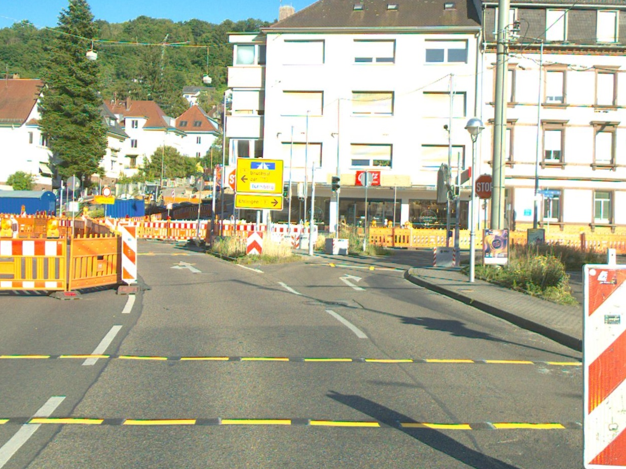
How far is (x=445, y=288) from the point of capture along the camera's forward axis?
17.8m

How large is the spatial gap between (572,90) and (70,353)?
1732 inches

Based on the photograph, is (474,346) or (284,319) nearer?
(474,346)

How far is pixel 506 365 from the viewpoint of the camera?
28.6 feet

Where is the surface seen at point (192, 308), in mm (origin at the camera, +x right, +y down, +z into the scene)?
(-1990, 1166, 13520)

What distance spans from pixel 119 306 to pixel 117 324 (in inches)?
91.5

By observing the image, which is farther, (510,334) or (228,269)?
(228,269)

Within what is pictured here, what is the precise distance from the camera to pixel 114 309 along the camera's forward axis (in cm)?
1312

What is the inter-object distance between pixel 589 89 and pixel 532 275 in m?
33.8

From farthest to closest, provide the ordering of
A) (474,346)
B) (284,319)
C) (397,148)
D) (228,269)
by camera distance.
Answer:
(397,148)
(228,269)
(284,319)
(474,346)

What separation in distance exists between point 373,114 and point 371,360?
40983 millimetres

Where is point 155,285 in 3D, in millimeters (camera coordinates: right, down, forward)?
(-3509, 1074, 18123)

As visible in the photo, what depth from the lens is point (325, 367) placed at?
8504 mm

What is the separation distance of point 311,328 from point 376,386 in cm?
375

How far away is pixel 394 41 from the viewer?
48.8 metres

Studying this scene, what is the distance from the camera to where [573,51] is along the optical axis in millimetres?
47933

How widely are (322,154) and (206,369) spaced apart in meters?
41.6

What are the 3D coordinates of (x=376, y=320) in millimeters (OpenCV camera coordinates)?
(953, 1232, 12294)

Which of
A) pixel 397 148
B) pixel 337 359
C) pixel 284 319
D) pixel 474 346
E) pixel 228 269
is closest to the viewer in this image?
pixel 337 359

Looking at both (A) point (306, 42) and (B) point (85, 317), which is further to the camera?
(A) point (306, 42)

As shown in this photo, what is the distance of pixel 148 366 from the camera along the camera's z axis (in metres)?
8.34

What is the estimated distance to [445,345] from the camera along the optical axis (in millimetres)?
10033

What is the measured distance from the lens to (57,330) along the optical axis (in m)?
10.7
